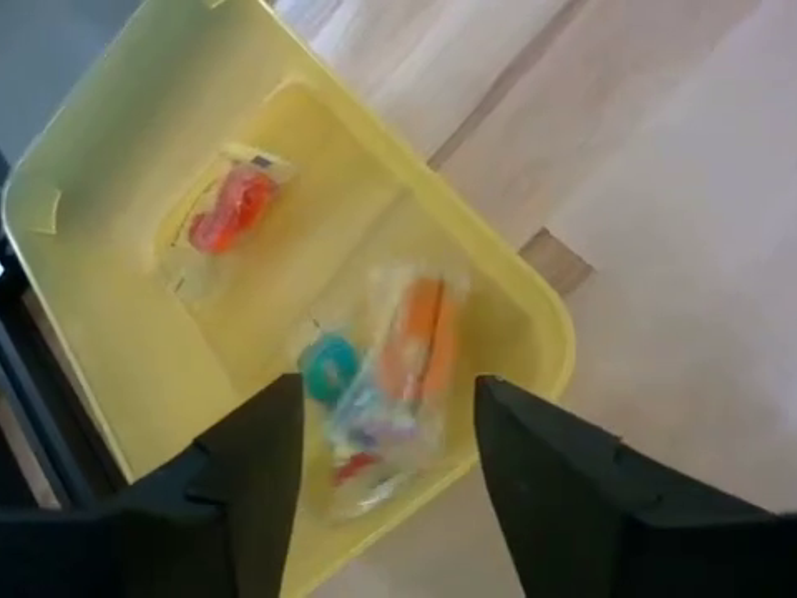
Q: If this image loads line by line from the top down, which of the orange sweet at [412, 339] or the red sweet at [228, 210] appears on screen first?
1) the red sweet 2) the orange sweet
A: 1
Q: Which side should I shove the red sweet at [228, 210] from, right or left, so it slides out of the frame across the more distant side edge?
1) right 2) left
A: 2
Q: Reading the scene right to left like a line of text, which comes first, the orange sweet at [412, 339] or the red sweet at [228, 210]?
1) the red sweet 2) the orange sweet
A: 2
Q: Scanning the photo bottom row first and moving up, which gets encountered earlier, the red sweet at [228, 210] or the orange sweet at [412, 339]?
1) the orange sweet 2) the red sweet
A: 1
